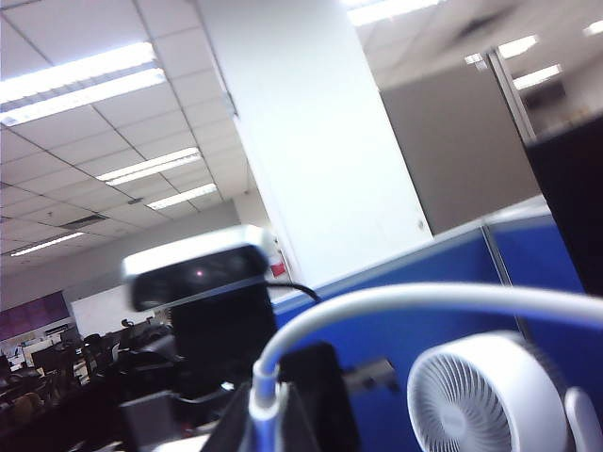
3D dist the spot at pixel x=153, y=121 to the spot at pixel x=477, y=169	111.0in
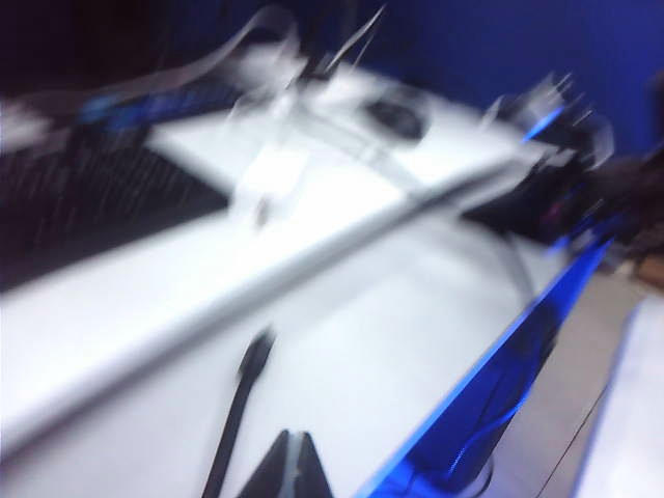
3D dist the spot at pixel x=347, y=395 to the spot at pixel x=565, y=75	25.4in
